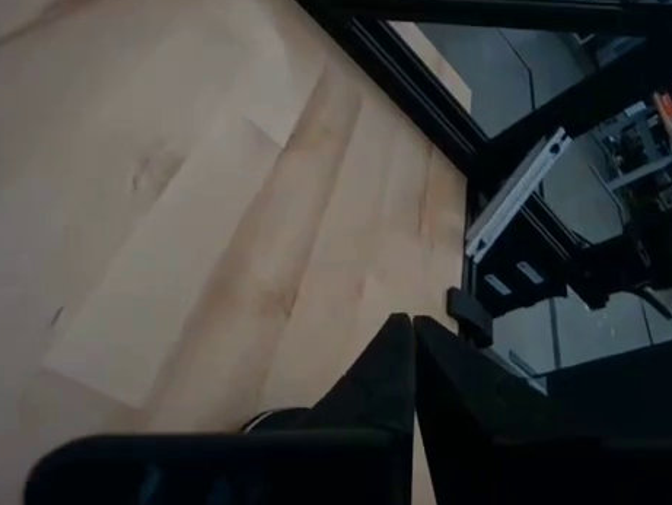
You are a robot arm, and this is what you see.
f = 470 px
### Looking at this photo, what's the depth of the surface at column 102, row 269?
211 millimetres

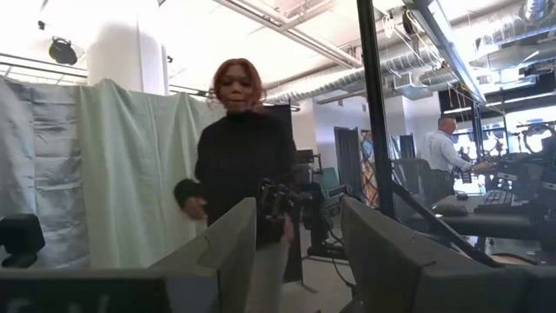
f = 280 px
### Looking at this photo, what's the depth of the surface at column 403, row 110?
4797 millimetres

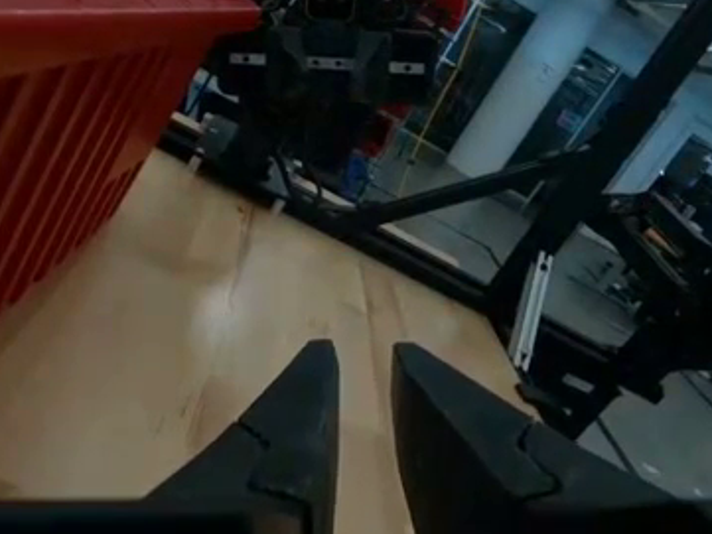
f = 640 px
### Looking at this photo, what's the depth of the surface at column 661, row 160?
5927 millimetres

